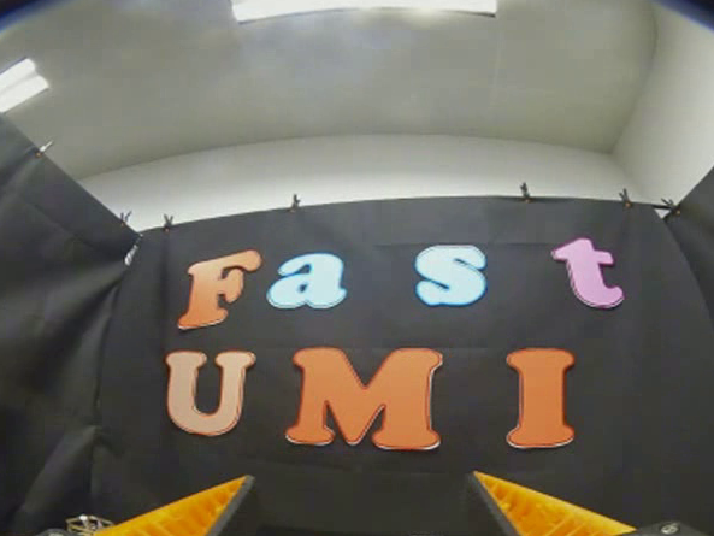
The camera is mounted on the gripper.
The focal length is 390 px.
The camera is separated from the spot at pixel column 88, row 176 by 2.576 metres.
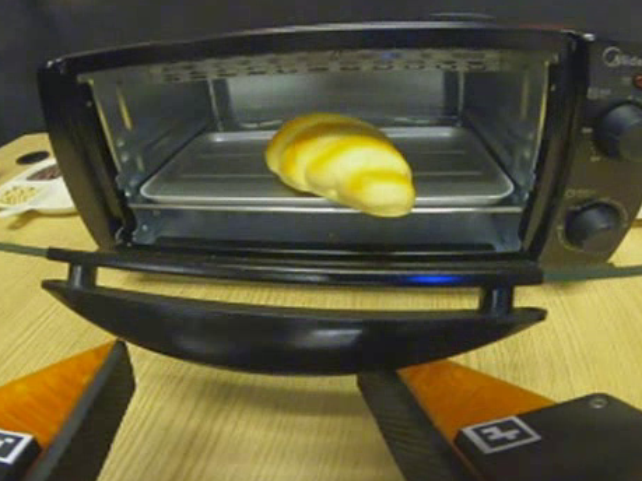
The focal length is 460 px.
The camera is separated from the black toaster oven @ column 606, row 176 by 0.220 metres.
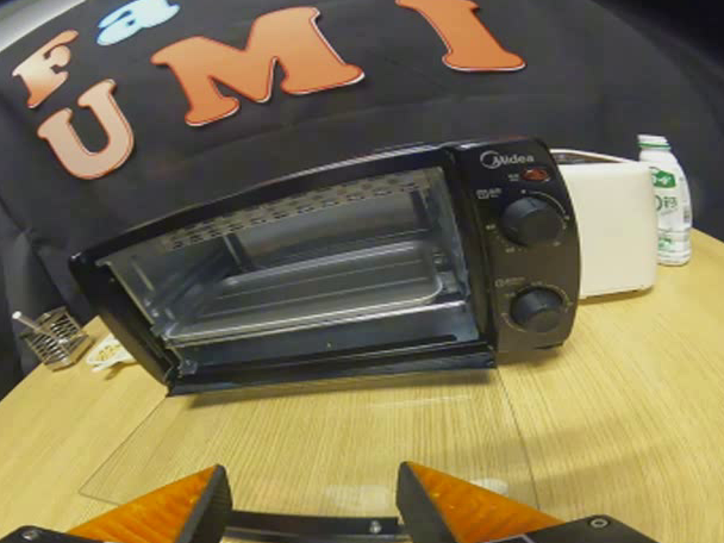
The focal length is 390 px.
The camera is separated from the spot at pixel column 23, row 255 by 0.763 metres.
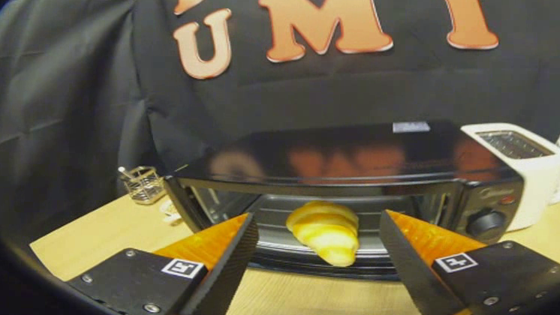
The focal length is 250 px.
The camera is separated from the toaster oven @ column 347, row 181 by 0.184 metres.
